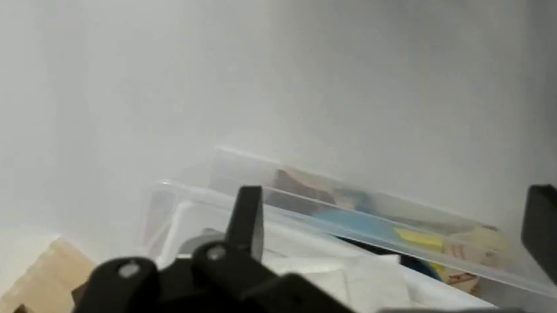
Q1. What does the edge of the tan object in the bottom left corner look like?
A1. Its upper edge looks ridged or notched.

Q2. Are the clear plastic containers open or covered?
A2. Open at the top

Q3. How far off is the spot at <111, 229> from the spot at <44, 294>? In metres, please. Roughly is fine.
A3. 0.08

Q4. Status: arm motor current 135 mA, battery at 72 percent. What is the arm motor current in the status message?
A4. The arm motor current is 135 mA.

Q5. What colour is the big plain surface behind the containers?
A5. It is a pale grey or off-white.

